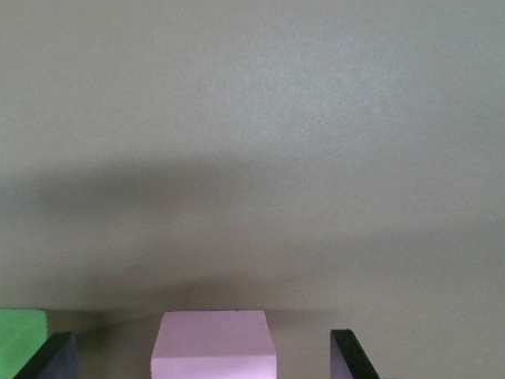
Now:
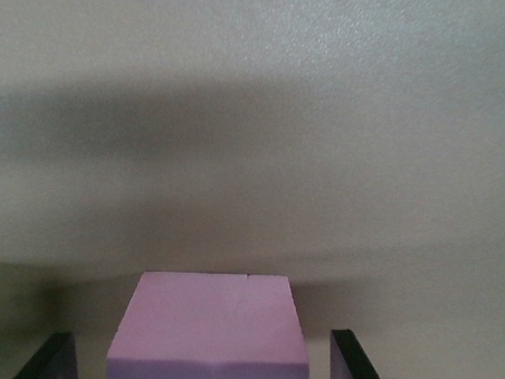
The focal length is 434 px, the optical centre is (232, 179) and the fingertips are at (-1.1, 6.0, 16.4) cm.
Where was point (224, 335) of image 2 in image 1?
[225, 346]
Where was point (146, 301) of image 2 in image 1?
[169, 329]
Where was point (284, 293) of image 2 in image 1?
[261, 320]
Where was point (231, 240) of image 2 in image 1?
[224, 287]
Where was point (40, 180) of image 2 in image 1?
[78, 241]
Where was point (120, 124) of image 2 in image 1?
[132, 194]
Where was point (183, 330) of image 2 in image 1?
[199, 344]
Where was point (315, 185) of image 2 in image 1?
[288, 237]
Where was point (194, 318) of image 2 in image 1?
[204, 337]
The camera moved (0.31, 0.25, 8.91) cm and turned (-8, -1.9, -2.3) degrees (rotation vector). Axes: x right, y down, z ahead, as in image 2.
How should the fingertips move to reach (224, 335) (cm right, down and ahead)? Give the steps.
Match in image 1: (225, 346)
Lens distortion: small
With the camera's turn undone = (225, 346) rotated by (8, 1.9, 2.3) degrees = (234, 279)
Disparity in y = 279 − 335 = -56 px
Pixels from centre = 279 − 179 = 100 px
Depth = (focal length × move down − pixels from centre × move ahead) / disparity = (434 × 0.25 − 100 × 8.91) / (-56) = (108.5 − 891) / (-56) = -782.5 / (-56) = 14.0 cm
Right of the camera = (x − centre x) × depth / focal length = (224 − 232) × 14.0 / 434 = -0.3 cm
Down from the camera = (y − centre y) × depth / focal length = (335 − 179) × 14.0 / 434 = 5.0 cm
From the fingertips = (right, down, depth) − fingertips = (-0.3, 5.0, 14.0) − (-1.1, 6.0, 16.4) = (0.8, -1.0, -2.4) cm
If I closed now, would that point be between the fingertips? maybe
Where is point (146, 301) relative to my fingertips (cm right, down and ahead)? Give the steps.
Match in image 1: (169, 329)
Lens distortion: small
With the camera's turn undone = (169, 329) rotated by (8, 1.9, 2.3) degrees = (181, 261)
Disparity in y = 261 − 301 = -40 px
Pixels from centre = 261 − 179 = 82 px
Depth = (focal length × move down − pixels from centre × move ahead) / disparity = (434 × 0.25 − 82 × 8.91) / (-40) = (108.5 − 730.62) / (-40) = -622.12 / (-40) = 15.6 cm
Right of the camera = (x − centre x) × depth / focal length = (146 − 232) × 15.6 / 434 = -3.1 cm
Down from the camera = (y − centre y) × depth / focal length = (301 − 179) × 15.6 / 434 = 4.4 cm
From the fingertips = (right, down, depth) − fingertips = (-3.1, 4.4, 15.6) − (-1.1, 6.0, 16.4) = (-2.0, -1.6, -0.8) cm
If I closed now, would that point be between the fingertips? maybe
